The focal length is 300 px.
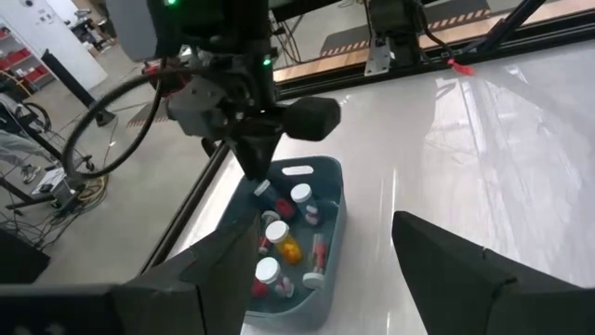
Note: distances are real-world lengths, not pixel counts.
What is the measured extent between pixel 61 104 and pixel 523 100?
5.510 metres

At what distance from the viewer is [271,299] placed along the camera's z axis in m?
0.357

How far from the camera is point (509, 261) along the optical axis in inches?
2.70

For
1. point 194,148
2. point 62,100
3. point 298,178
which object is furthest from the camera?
point 62,100

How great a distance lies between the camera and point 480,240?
1.053 feet

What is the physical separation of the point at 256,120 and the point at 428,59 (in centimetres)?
45.3

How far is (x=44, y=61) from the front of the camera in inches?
125.55

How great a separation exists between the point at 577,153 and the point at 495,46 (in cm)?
26.5

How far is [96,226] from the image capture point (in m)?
2.241

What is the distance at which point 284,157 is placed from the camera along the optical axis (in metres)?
0.555

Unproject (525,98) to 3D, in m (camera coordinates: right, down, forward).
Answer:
(0.334, -0.107, 0.441)

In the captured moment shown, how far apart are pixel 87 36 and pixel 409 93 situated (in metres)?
5.842

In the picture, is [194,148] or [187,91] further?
[194,148]

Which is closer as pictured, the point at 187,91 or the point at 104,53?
the point at 187,91

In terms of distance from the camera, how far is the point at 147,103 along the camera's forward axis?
3.648 metres

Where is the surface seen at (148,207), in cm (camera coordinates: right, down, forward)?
(-109.7, 27.2, 216.5)

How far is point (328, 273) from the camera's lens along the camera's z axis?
1.020ft

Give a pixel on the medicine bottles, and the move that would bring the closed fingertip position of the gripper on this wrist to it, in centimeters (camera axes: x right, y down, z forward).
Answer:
(276, 233), offset (-3.7, 5.3, 23.7)
